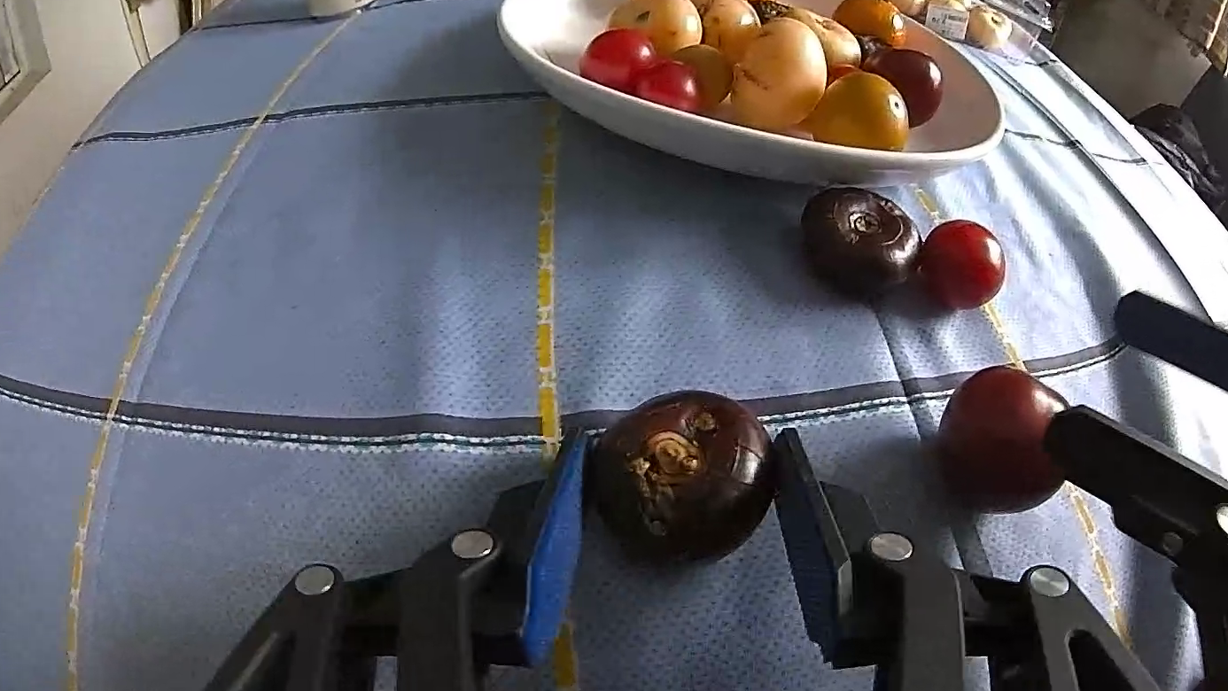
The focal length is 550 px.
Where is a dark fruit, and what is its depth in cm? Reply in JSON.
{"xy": [683, 470], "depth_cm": 10.6}
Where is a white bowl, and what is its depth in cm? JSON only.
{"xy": [560, 7], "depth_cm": 26.2}
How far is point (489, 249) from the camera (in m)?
0.168
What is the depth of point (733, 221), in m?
0.192
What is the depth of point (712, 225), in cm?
18.9
